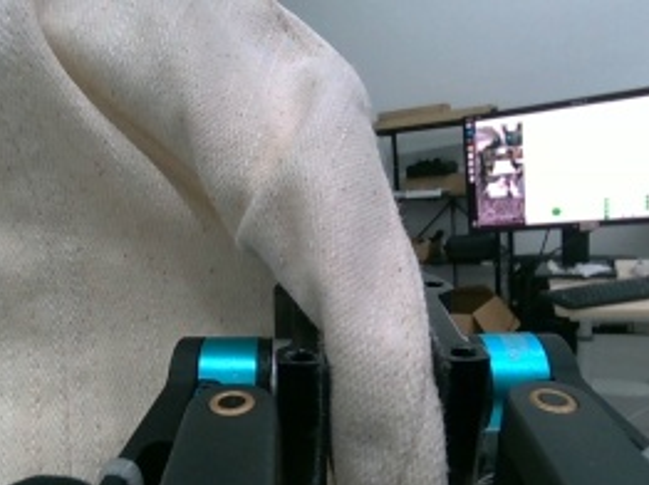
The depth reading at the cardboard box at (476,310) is two thousand seven hundred fifty-four millimetres.
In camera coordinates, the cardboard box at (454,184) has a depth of three thousand ninety-one millimetres.
